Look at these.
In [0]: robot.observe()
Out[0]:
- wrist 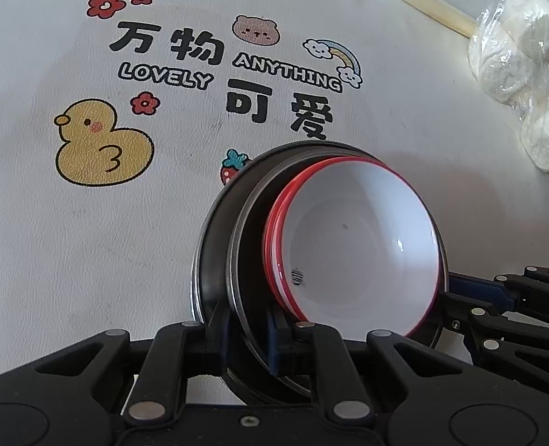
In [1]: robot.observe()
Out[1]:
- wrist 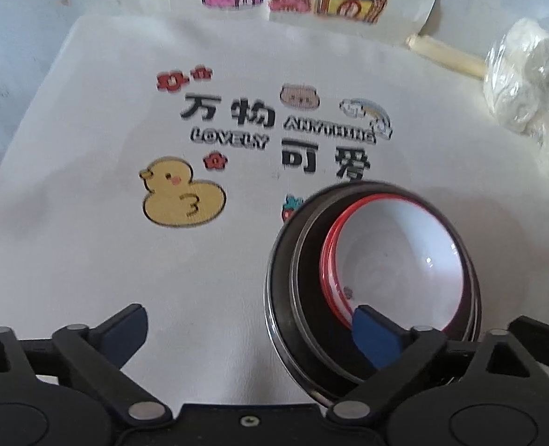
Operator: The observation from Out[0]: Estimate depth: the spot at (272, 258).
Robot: Approx. 130 mm.
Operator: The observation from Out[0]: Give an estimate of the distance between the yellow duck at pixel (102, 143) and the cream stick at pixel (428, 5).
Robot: Approx. 366 mm.
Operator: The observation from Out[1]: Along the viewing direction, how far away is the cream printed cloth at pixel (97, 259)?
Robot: Approx. 225 mm.
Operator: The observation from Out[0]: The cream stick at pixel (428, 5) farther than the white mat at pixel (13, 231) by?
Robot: Approx. 147 mm.
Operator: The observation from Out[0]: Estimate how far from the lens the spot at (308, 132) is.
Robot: Approx. 243 mm.
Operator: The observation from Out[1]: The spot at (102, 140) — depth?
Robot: Approx. 268 mm.
